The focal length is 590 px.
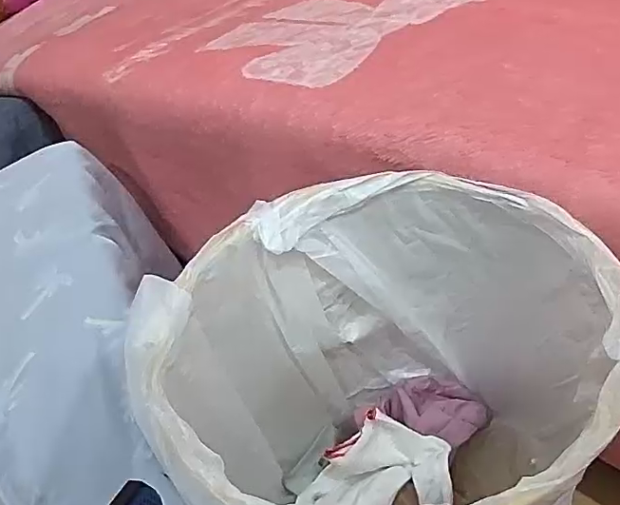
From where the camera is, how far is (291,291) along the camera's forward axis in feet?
1.300

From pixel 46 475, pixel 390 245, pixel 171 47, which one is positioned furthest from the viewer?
pixel 171 47

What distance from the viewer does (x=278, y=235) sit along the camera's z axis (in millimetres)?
369

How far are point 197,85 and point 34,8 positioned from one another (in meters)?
0.854

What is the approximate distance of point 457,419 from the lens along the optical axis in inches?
15.50

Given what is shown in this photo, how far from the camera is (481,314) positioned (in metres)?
0.401

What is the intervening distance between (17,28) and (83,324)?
956 millimetres

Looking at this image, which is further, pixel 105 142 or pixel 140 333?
pixel 105 142

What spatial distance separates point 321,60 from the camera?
0.497 meters

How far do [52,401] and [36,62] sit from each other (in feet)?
2.237

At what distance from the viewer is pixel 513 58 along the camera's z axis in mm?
439

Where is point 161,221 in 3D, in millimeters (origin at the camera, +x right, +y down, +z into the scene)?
(-173, -39, 674)

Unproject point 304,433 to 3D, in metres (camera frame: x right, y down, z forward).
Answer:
(-0.006, 0.141, 0.449)

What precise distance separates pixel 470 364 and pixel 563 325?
0.389 feet

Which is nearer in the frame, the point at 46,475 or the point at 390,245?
the point at 46,475

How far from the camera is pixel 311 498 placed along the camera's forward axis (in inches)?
16.14

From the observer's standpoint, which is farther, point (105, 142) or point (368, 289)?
point (105, 142)

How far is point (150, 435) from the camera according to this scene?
258mm

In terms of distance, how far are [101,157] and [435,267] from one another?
0.492 meters

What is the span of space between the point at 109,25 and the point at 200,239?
1.422ft

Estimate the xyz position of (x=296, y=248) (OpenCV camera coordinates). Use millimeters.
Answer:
(-9, -3, 381)

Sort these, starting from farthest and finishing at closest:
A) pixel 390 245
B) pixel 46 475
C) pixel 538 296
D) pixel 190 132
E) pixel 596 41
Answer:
pixel 190 132 → pixel 596 41 → pixel 390 245 → pixel 538 296 → pixel 46 475

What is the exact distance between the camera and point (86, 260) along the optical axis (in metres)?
0.418
